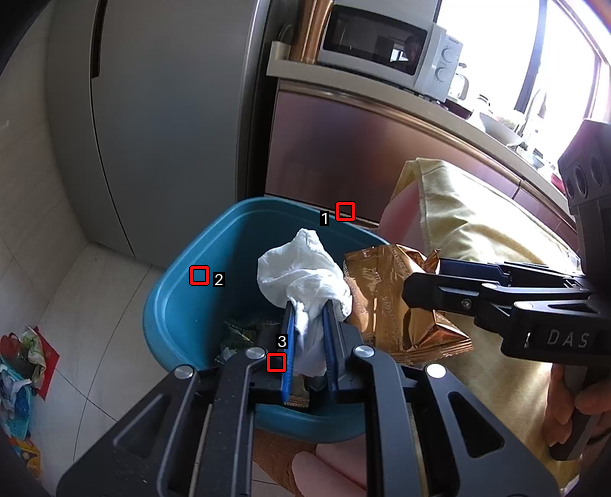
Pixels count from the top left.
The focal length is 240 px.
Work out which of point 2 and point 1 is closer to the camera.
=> point 2
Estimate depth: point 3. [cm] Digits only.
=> 8
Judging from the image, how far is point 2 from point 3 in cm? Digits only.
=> 15
